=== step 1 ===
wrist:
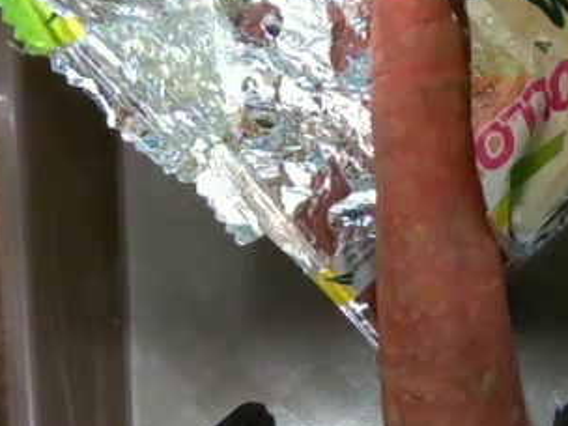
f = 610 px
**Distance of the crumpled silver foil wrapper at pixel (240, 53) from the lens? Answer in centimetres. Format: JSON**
{"answer_cm": 11.2}

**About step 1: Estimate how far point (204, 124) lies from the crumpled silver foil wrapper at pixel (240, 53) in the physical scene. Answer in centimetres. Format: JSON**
{"answer_cm": 1.4}

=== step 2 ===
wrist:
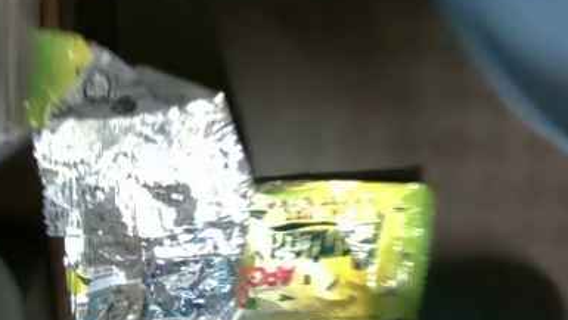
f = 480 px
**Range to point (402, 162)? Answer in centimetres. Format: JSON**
{"answer_cm": 17.8}

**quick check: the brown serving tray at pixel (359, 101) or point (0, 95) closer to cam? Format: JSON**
{"answer": "point (0, 95)"}

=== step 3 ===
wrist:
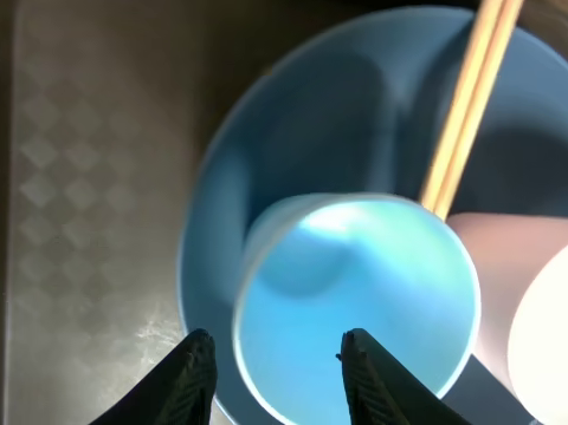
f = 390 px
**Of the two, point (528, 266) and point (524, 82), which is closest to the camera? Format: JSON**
{"answer": "point (528, 266)"}

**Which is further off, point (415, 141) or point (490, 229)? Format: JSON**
{"answer": "point (415, 141)"}

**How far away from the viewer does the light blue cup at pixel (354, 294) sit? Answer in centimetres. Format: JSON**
{"answer_cm": 16.9}

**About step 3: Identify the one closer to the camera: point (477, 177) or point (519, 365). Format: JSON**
{"answer": "point (519, 365)"}

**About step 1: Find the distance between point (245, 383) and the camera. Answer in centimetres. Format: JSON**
{"answer_cm": 12.5}

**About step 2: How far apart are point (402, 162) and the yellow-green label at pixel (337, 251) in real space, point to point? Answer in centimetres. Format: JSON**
{"answer_cm": 4.0}

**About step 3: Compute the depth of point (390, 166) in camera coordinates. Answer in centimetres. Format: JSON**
{"answer_cm": 19.5}

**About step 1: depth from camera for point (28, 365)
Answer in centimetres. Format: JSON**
{"answer_cm": 11.9}

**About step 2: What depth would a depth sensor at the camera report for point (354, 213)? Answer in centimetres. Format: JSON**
{"answer_cm": 17.1}

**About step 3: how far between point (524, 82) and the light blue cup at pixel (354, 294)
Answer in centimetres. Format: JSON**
{"answer_cm": 11.7}

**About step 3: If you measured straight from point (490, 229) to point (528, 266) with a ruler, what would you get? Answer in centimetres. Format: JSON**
{"answer_cm": 3.7}

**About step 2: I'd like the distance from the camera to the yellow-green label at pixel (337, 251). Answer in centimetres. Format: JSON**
{"answer_cm": 17.3}

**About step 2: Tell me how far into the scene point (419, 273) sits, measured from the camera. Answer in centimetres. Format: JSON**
{"answer_cm": 18.1}

